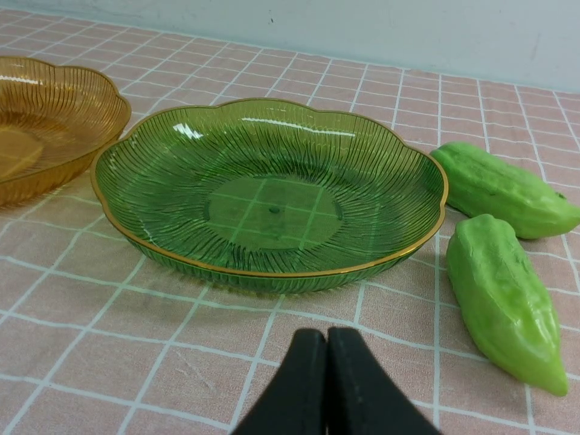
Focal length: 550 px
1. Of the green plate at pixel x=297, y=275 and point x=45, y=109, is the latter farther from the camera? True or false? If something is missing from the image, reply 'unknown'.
True.
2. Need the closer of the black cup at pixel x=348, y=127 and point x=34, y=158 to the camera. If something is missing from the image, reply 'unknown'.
unknown
